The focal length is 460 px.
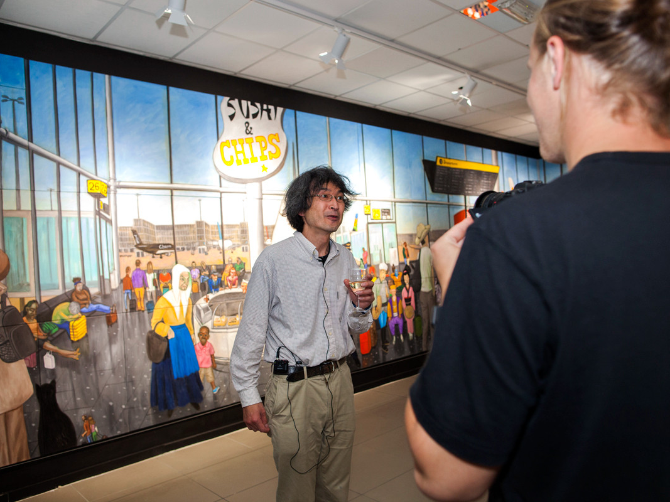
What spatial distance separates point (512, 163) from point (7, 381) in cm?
765

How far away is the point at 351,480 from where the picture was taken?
9.98 feet

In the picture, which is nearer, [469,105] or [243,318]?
[243,318]

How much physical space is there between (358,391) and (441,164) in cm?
344

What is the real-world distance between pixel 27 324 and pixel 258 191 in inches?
87.1

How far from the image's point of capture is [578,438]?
490 mm

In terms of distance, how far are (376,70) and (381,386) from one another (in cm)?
348

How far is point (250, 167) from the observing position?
4.39 meters

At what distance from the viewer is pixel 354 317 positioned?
2.25 meters

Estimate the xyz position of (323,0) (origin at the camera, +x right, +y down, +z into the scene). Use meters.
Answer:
(-0.09, -1.76, 3.20)

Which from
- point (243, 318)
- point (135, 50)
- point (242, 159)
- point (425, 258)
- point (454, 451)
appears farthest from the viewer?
point (425, 258)

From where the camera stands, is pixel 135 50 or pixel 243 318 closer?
pixel 243 318

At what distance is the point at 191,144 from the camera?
402 centimetres

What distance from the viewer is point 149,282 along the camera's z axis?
370cm

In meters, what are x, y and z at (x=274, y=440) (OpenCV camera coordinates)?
(-0.27, 0.83, 1.99)

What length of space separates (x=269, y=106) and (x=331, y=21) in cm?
131

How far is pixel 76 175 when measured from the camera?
337 cm

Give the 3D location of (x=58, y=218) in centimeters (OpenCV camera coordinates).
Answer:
(-202, -24, 327)

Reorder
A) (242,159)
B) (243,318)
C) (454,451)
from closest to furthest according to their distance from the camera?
(454,451), (243,318), (242,159)

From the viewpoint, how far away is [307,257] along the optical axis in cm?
221

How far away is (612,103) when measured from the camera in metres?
0.54

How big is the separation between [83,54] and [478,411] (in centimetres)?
404

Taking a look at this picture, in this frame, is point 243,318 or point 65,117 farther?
point 65,117
